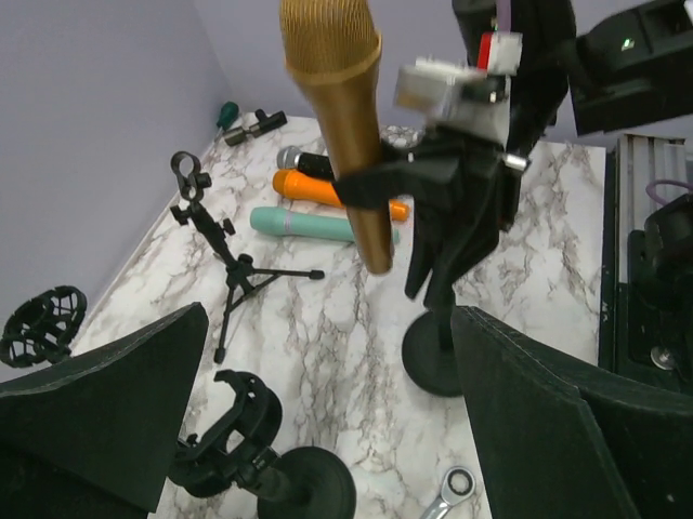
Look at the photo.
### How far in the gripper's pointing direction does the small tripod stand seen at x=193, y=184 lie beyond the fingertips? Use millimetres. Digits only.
292

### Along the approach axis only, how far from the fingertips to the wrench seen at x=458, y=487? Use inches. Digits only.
1.0

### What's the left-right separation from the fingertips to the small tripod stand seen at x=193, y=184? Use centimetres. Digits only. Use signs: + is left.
16.8

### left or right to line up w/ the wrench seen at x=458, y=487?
right

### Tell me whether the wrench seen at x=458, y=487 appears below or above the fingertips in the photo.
below

